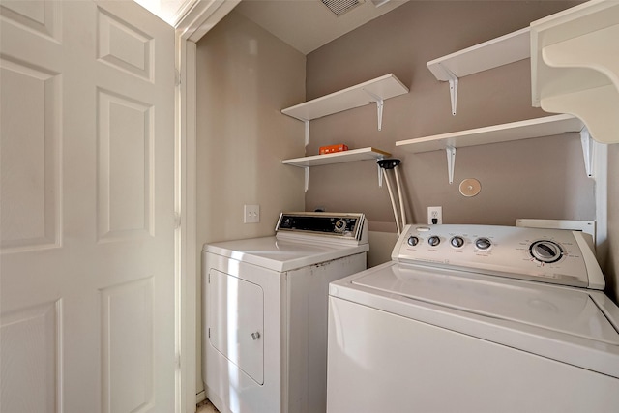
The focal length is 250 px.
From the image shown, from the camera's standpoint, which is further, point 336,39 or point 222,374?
point 336,39

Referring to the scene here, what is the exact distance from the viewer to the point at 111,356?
112 centimetres

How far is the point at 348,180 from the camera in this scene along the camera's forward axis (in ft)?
6.71

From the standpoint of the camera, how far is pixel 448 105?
159 centimetres

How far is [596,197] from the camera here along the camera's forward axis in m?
1.13

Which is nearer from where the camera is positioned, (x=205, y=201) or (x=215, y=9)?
(x=215, y=9)

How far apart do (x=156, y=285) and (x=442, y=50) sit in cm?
225

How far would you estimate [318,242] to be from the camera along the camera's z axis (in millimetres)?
1688

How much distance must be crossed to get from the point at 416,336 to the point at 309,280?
1.88ft

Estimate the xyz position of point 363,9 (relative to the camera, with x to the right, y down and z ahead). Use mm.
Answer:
(399, -1466, 1822)

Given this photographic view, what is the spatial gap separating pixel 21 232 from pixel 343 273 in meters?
1.38

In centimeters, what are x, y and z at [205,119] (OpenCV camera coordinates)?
(-69, -58, 162)

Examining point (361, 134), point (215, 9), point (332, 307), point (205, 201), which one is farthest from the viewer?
point (361, 134)

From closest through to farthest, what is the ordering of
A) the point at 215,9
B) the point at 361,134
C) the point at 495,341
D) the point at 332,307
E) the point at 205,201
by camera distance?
the point at 495,341
the point at 332,307
the point at 215,9
the point at 205,201
the point at 361,134

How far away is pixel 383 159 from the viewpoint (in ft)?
5.86

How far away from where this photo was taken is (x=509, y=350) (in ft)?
2.01

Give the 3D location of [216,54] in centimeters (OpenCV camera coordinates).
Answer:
(-64, -104, 169)

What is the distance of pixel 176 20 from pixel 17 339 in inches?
62.8

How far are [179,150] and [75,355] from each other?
1058 millimetres

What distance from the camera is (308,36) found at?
2.12 meters

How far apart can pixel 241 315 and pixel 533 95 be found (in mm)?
1544

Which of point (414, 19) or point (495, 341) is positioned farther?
point (414, 19)

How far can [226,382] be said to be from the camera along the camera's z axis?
1392 mm
